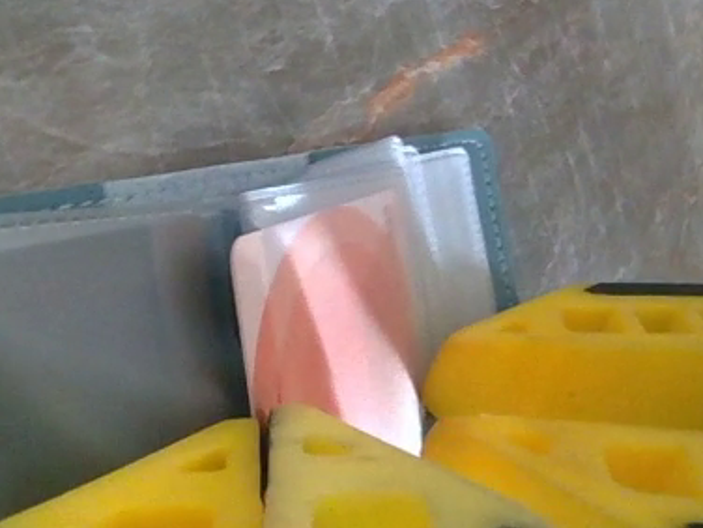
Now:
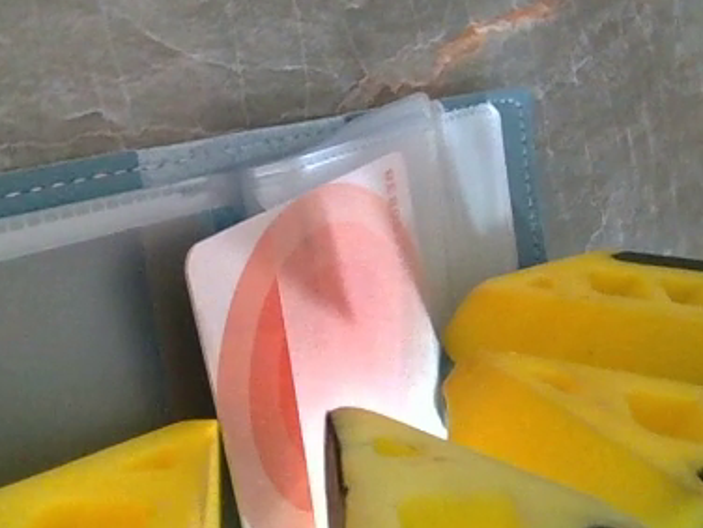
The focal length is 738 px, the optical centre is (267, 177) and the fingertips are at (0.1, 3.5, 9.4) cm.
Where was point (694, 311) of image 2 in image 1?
[670, 340]
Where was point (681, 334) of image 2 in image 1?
[658, 366]
